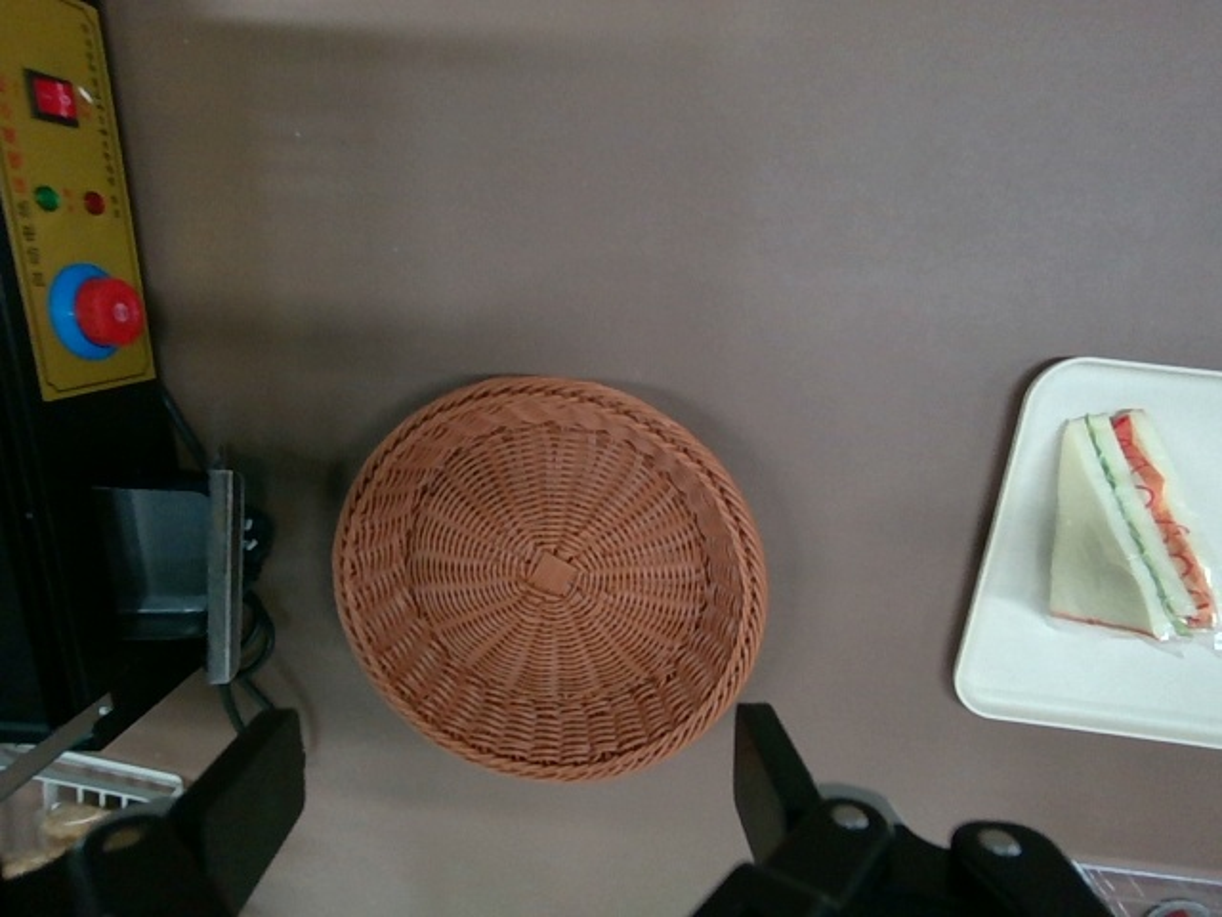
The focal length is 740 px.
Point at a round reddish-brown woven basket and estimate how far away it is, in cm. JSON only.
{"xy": [548, 558], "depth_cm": 52.9}
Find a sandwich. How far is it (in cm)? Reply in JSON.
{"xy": [1131, 568], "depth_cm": 43.1}
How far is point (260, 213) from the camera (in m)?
0.498
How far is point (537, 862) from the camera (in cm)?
62.7
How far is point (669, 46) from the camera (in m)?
0.450
